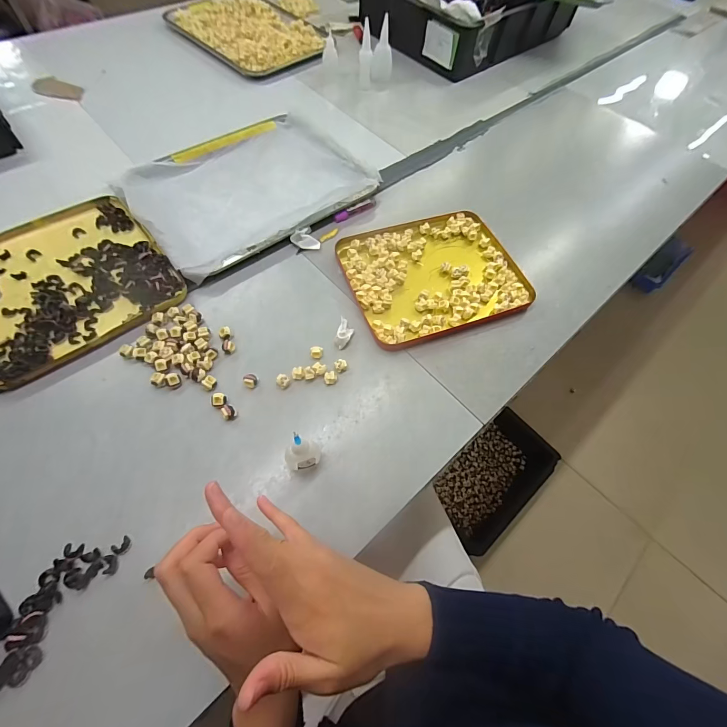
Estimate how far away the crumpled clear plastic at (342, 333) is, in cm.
45.8
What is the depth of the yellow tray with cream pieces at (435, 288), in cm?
52.2
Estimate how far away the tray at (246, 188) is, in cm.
56.6
